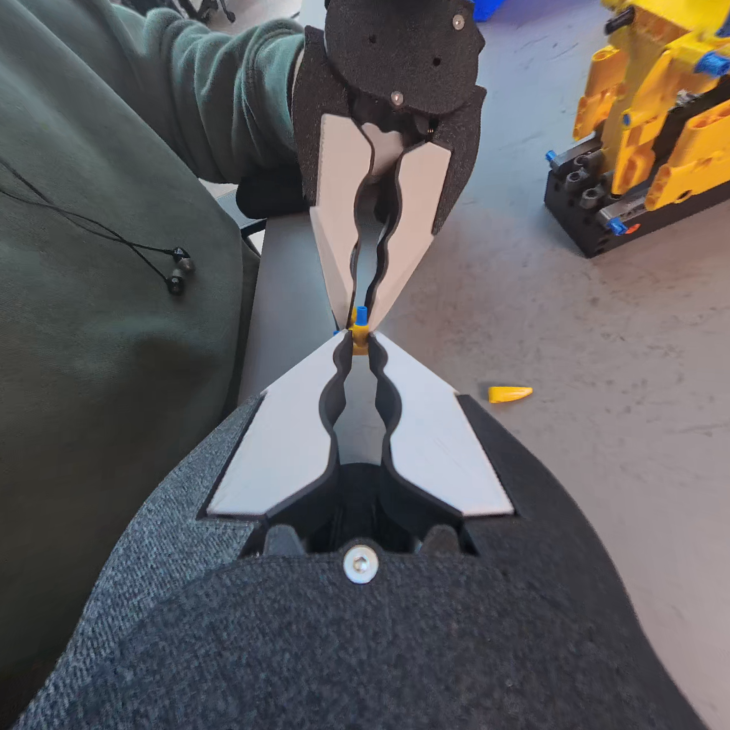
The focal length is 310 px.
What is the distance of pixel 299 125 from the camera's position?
0.459 ft

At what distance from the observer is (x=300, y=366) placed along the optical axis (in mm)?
108

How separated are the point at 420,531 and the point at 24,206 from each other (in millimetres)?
254

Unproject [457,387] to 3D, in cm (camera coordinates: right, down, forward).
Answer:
(5.7, 1.4, 19.3)

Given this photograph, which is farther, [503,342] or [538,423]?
[503,342]

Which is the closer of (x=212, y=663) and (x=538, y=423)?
(x=212, y=663)

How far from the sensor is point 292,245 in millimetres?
298

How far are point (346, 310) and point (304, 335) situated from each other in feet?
0.334

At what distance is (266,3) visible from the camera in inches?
97.07

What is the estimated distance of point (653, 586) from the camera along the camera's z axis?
132 millimetres

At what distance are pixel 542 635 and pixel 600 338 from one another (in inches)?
6.84

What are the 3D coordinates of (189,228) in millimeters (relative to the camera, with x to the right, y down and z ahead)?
(-146, -114, 256)

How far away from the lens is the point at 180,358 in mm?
219

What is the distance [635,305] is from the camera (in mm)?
171

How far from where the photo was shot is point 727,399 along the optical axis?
5.64 inches

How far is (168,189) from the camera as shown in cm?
25.1

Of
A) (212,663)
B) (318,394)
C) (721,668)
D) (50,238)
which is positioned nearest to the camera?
(212,663)

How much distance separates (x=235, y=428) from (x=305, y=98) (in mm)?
148

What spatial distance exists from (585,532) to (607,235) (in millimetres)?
176

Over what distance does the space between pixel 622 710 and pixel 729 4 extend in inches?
7.84

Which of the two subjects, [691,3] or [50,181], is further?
[50,181]

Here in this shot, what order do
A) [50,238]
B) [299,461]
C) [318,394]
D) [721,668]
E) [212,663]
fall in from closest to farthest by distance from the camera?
[212,663], [299,461], [318,394], [721,668], [50,238]

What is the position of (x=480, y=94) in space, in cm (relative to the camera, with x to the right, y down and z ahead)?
(5.6, -13.2, 15.1)
